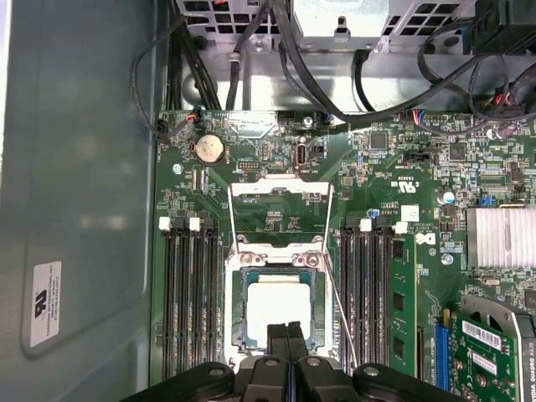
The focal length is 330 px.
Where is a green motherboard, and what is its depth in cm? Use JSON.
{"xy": [272, 200], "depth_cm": 24.0}
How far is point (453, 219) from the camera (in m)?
0.24
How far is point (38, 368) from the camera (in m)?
0.12
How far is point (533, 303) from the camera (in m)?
0.23
